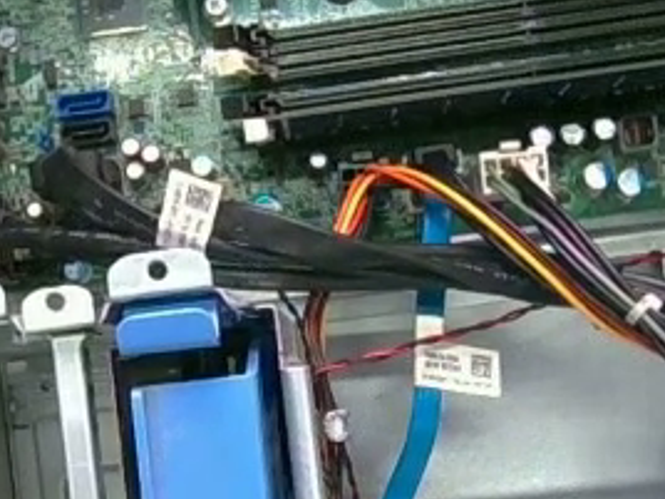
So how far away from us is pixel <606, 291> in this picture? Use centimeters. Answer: It's 24.8 cm away.
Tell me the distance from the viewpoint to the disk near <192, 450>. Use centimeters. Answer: Roughly 16.1 cm from the viewpoint.
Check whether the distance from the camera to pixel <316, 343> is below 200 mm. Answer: no
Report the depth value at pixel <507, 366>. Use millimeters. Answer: The depth is 320 mm.
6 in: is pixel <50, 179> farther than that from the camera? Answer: yes
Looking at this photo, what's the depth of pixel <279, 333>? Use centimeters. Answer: Looks like 17.4 cm.
